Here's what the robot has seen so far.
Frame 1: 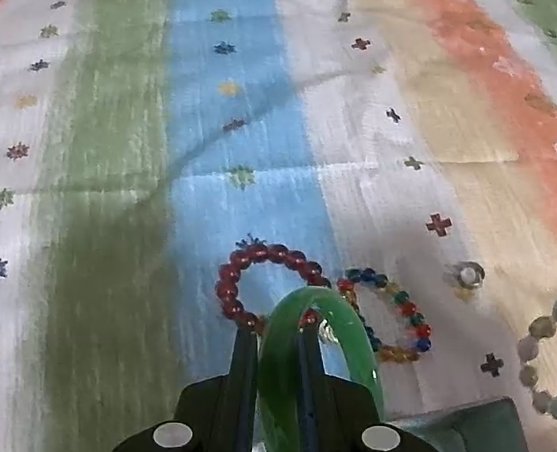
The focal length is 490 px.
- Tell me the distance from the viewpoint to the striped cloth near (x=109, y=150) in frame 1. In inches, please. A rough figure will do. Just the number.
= 15
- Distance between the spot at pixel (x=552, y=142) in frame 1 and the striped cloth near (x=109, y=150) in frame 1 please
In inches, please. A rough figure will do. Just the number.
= 17
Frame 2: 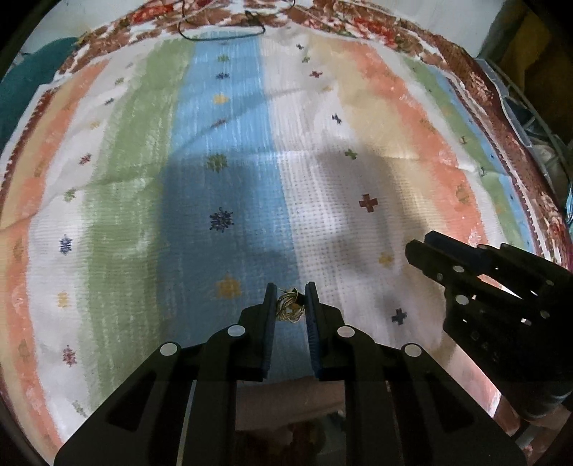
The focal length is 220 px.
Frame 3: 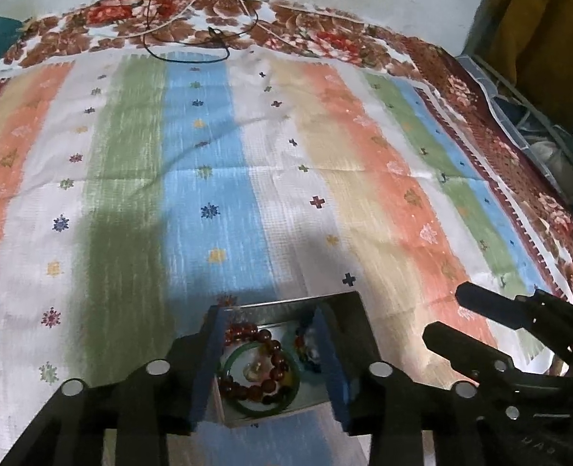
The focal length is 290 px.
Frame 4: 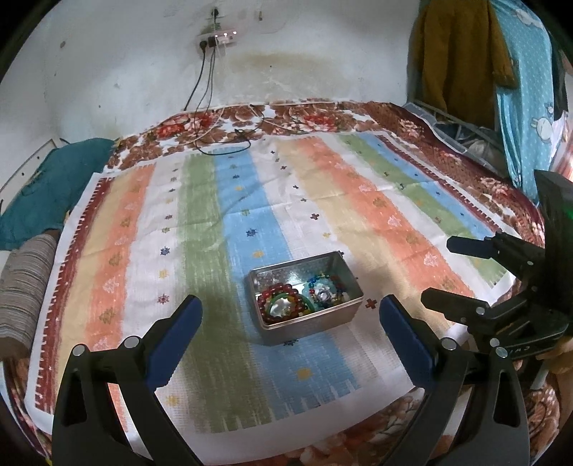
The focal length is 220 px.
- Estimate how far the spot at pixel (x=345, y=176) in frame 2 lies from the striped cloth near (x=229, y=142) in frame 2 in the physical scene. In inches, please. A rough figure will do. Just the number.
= 5
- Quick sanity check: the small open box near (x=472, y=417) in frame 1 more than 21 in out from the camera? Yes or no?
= no
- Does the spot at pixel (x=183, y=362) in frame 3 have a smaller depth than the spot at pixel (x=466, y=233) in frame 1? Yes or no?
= yes
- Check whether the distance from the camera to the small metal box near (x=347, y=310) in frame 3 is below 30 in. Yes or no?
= yes
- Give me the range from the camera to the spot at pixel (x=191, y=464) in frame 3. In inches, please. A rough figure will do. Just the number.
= 7
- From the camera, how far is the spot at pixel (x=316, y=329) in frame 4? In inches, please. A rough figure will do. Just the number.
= 11
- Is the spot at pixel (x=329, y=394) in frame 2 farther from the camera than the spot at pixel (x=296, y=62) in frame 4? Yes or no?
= no
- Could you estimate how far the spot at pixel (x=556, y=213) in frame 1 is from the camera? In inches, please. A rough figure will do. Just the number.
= 15
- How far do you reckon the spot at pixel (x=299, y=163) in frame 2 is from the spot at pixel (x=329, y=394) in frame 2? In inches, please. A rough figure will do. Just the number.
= 9
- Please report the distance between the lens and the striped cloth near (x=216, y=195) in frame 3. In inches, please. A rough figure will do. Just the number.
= 14
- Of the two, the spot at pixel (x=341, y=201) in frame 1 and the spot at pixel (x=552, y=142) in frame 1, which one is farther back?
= spot at pixel (x=552, y=142) in frame 1
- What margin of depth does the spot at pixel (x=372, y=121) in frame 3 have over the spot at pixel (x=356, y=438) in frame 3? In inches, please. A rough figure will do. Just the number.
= 14
